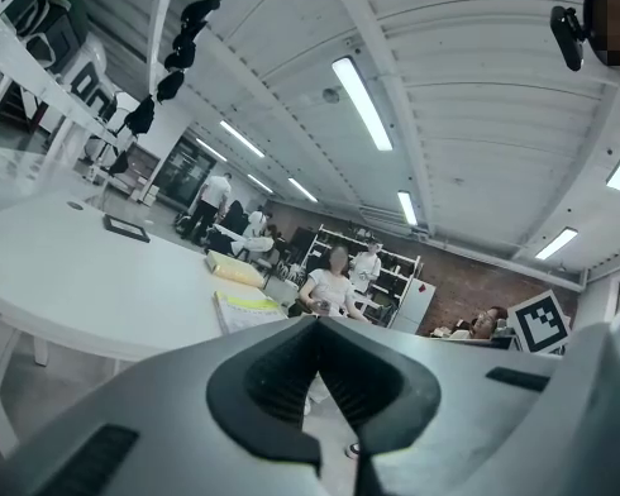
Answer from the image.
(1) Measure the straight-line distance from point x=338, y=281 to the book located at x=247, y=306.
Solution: The distance is about 1.21 m.
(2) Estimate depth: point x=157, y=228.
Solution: Somewhere near 3.02 m.
